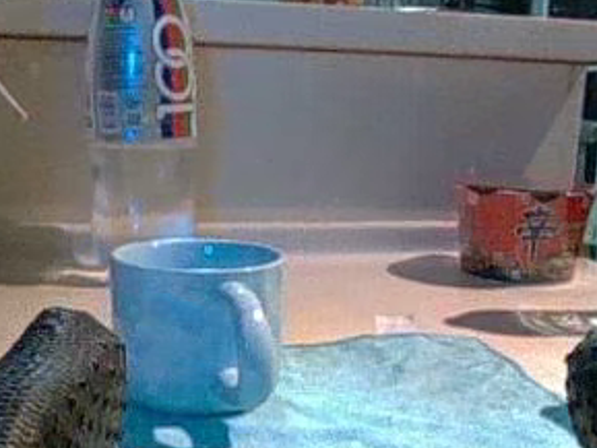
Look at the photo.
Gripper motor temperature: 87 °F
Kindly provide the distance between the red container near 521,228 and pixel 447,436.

32.3 cm

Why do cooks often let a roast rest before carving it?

Resting helps the meat hold on to its juices when it is cut.

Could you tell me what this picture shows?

A light blue mug sits on a blue cloth on a table, with a clear bottle and a red container behind it.

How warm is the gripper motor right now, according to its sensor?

The gripper motor is at 87 °F.

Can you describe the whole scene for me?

A light blue mug stands on a blue cloth spread over a pale tabletop, with dark, textured gripper fingers at both lower edges. Behind it are a clear bottle with a colorful label on the left and a red container with a black character on the right. A plain grayish partition runs across the back.

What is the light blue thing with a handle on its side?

A mug.

